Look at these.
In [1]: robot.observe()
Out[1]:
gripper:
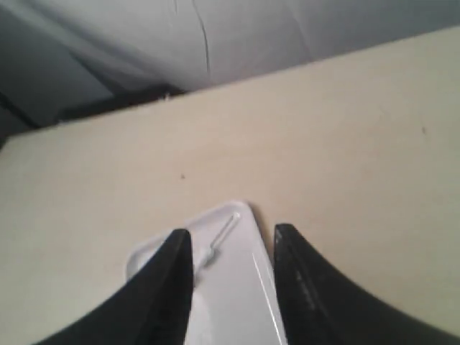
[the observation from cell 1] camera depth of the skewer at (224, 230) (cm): 45.2
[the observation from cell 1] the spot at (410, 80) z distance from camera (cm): 47.3
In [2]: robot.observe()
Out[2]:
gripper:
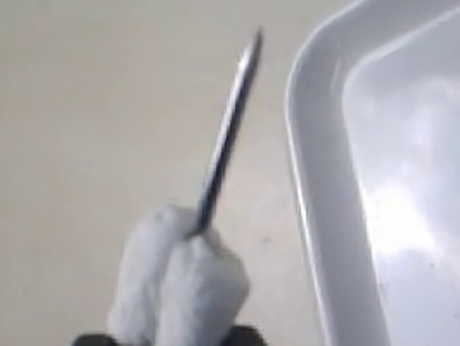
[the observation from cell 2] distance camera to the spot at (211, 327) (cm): 11.2
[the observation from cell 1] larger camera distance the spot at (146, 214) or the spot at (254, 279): spot at (146, 214)
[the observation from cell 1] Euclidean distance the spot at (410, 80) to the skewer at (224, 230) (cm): 31.4
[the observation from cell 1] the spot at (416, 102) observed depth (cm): 44.7
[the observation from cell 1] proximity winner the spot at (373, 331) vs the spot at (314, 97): spot at (373, 331)
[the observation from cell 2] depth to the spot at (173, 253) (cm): 11.8
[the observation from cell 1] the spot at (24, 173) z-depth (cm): 77.9
